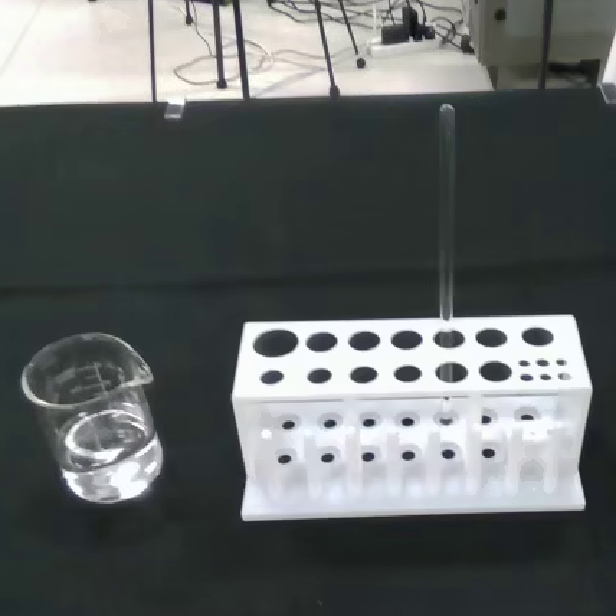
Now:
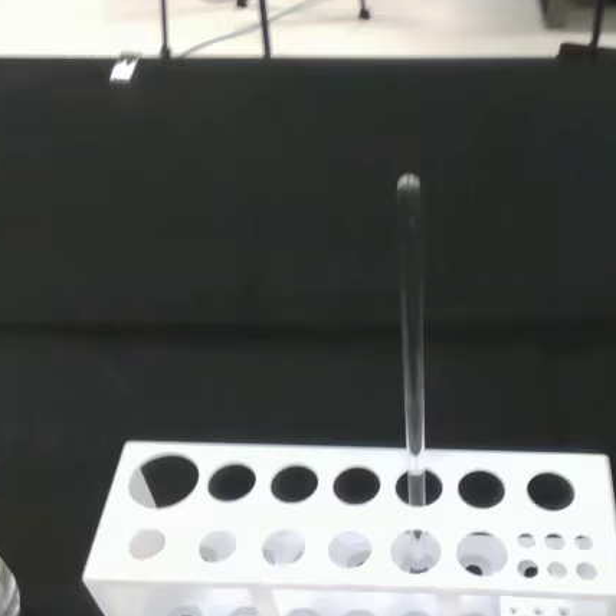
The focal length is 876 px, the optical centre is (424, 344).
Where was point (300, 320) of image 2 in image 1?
[339, 273]
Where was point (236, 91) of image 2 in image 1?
[267, 122]
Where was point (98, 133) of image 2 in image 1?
[163, 155]
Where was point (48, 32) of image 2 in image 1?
hidden
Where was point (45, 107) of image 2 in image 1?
[117, 138]
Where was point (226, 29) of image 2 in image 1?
hidden
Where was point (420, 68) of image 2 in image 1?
[410, 100]
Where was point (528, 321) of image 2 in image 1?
[510, 266]
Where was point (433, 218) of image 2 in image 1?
[431, 202]
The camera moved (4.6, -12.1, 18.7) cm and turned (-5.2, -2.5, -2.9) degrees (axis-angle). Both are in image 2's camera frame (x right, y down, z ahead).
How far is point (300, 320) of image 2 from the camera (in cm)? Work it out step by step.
Match in image 1: (339, 273)
Lens distortion: small
Without the rotation = (339, 273) rotated by (5.2, 2.5, 2.9) degrees = (382, 189)
Shift in y = 189 - 320 = -131 px
Pixels from centre = 189 - 344 = -155 px
Depth = (focal length × move down - pixels from centre × move ahead) / shift = (876 × (-12.1) - (-155) × 18.7) / (-131) = (-10599.6 - (-2898.5)) / (-131) = -7701.1 / (-131) = 58.8 cm
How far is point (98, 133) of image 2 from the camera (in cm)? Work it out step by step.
Match in image 1: (163, 155)
Lens distortion: small
Without the rotation = (163, 155) rotated by (5.2, 2.5, 2.9) degrees = (210, 60)
Shift in x = 210 - 98 = 112 px
Pixels from centre = 210 - 424 = -214 px
Depth = (focal length × move right - pixels from centre × move ahead) / shift = (876 × 4.6 - (-214) × 18.7) / 112 = (4029.6 - (-4001.8)) / 112 = 8031.4 / 112 = 71.7 cm
